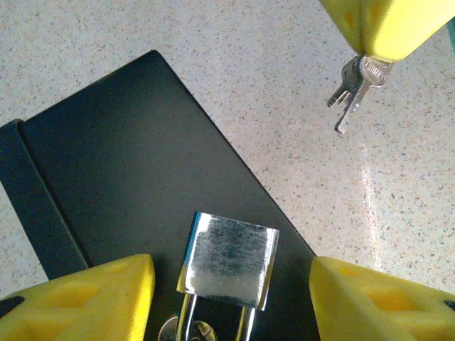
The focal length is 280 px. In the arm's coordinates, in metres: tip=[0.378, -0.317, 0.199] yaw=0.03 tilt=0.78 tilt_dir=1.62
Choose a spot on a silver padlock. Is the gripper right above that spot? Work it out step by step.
Silver padlock: pixel (227, 259)
Where the gripper would land: (231, 271)
Offset right in the image ≈ -0.001 m
Offset up in the image ≈ 0.004 m
Image right, in the arm's axes = (cos(yaw), sin(yaw)) = (cos(0.03), sin(0.03)) = (1.000, 0.030)
Image up, in the arm's axes = (-sin(yaw), cos(yaw)) = (-0.030, 1.000)
Move = offset right × image right + offset up × image up = -0.001 × (1.000, 0.030) + 0.004 × (-0.030, 1.000) = (-0.001, 0.004) m
Goal = tip + move = (0.378, -0.317) + (-0.001, 0.004) = (0.377, -0.313) m
Distance to move = √((-0.001)² + 0.004²) = 0.004 m
Lined up (within 0.02 m)? 0.004 < 0.02, so yes
